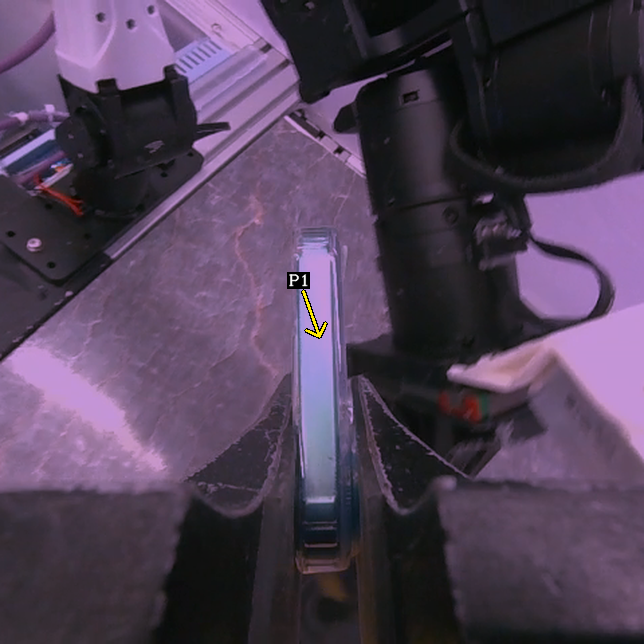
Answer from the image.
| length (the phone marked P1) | 0.072m |
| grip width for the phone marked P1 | 0.011m |
